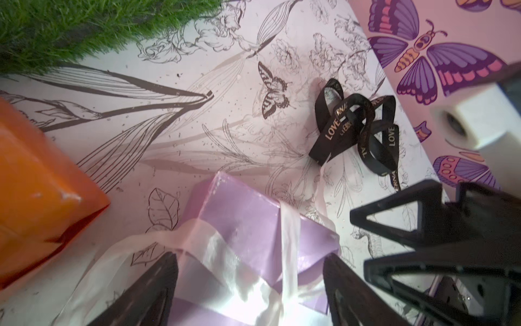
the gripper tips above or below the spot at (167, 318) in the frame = above
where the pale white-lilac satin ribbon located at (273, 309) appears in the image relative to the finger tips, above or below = below
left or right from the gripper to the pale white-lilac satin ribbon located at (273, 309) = right
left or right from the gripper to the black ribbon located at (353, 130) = right
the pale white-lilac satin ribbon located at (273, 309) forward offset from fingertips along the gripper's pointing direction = 0.7 cm
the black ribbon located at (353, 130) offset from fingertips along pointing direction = 26.9 cm
